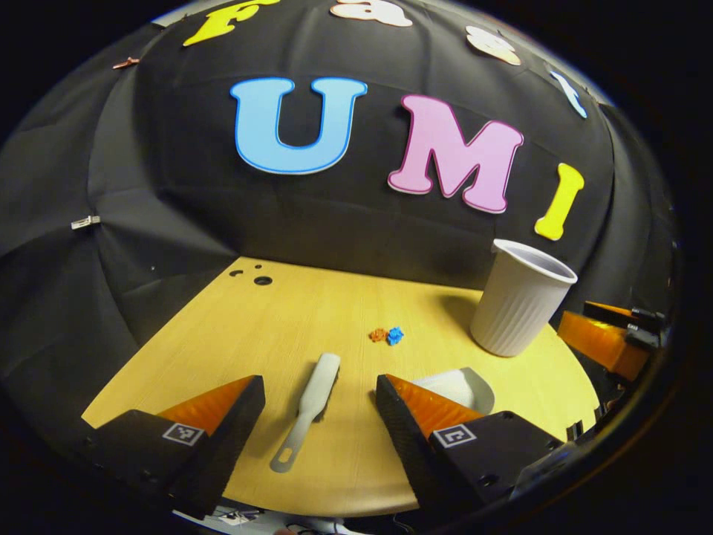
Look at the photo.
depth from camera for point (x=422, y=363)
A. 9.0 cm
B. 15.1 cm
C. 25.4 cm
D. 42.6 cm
D.

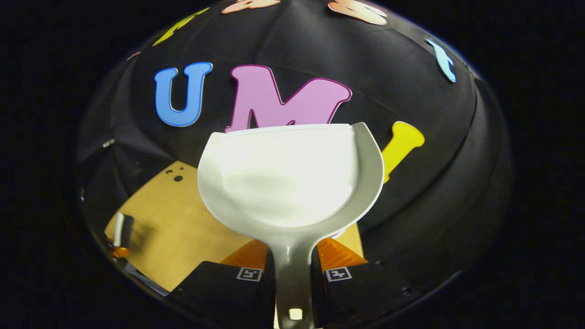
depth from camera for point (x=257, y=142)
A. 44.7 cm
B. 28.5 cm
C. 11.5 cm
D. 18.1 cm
D.

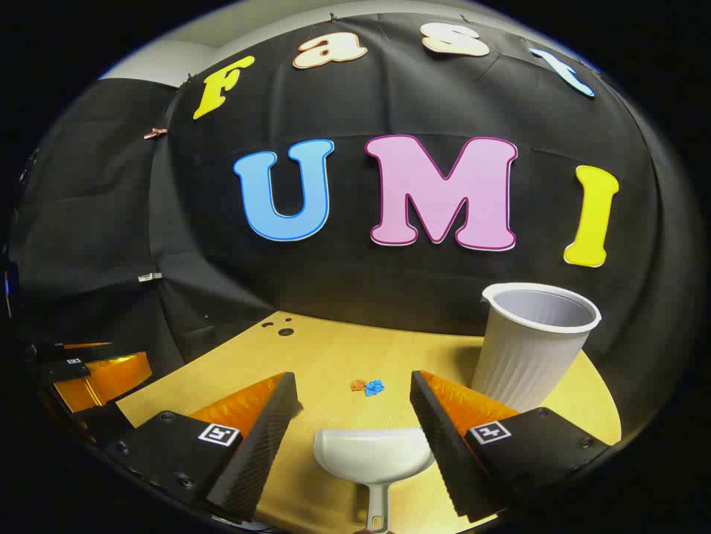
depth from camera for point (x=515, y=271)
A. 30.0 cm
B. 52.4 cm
B.

